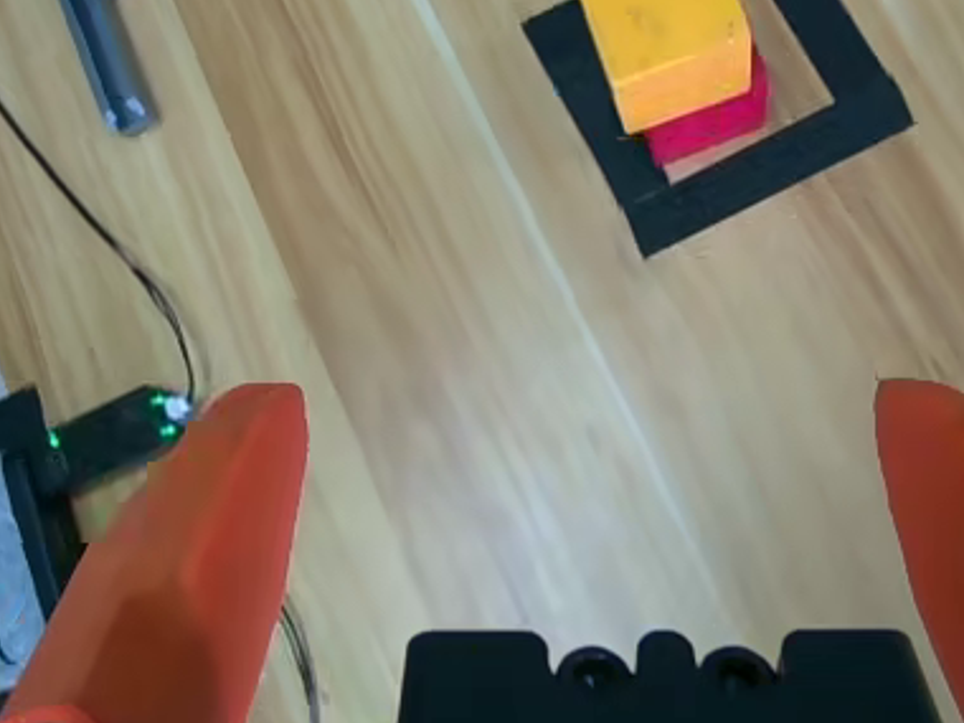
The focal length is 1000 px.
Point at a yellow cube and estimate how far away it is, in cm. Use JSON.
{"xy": [668, 24], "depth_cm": 27.3}
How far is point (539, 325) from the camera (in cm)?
34.8
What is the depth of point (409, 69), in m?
0.373
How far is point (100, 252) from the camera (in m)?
0.384
